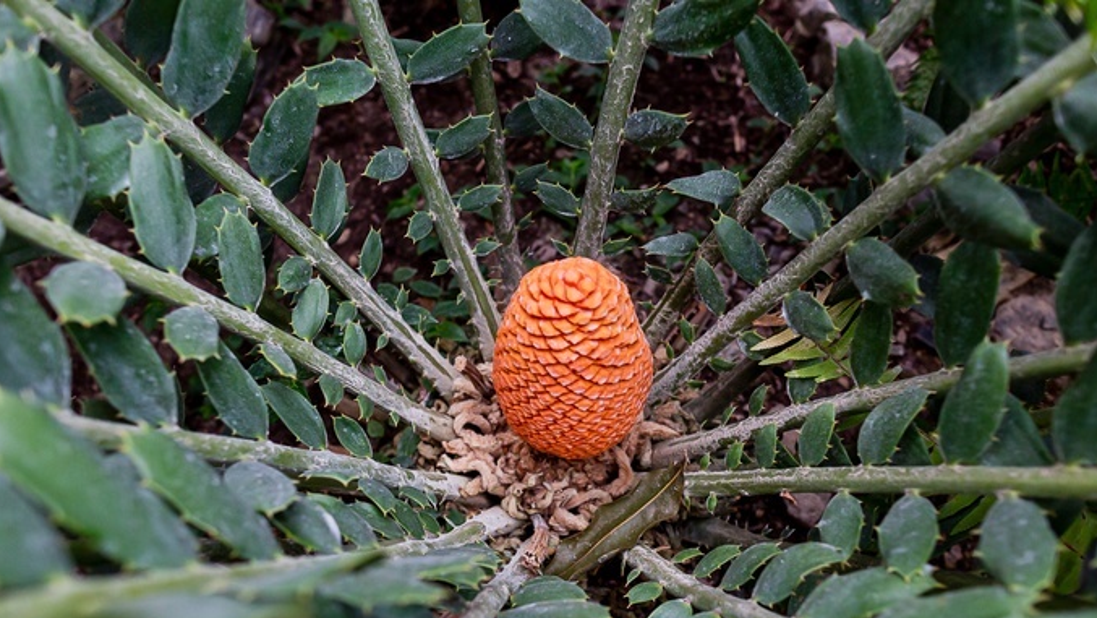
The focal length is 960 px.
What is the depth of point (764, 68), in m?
1.214
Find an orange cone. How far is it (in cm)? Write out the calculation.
Position in the image: (571, 359)
Endpoints: (569, 258), (574, 458)
Span in pixels = √((574 - 569)² + (458 - 258)²) = 200 px
Real span ≈ 25.0 cm
Depth = focal length × real span / span in pixels = 960 × 25.0 / 200 = 120.0 cm
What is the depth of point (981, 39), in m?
0.935
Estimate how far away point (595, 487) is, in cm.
154.8
